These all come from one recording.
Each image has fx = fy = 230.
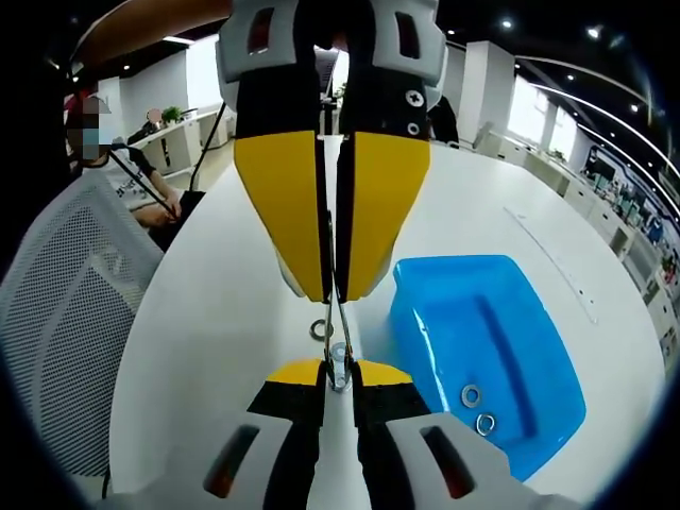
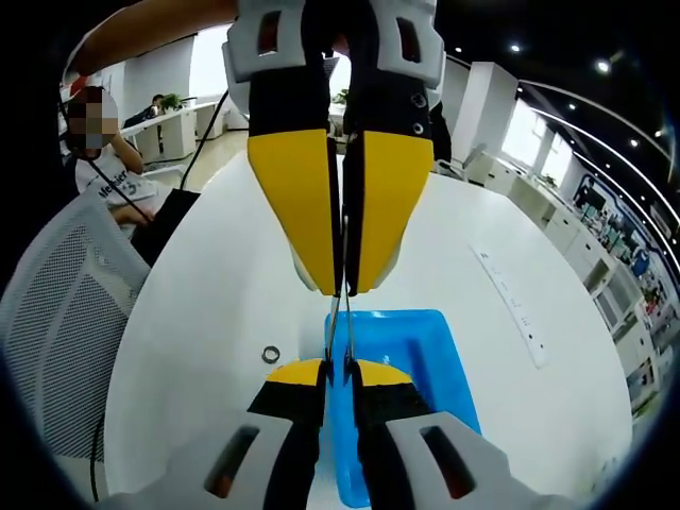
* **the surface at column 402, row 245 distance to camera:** 37.9 centimetres
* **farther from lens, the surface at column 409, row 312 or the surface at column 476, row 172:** the surface at column 476, row 172
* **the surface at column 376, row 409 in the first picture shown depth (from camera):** 6.5 centimetres
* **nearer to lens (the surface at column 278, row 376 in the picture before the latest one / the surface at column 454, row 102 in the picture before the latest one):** the surface at column 278, row 376 in the picture before the latest one
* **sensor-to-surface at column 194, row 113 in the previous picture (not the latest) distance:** 294.8 centimetres
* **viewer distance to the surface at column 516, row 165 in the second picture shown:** 314.8 centimetres
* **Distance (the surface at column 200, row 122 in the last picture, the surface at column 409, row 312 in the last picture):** 441.0 centimetres
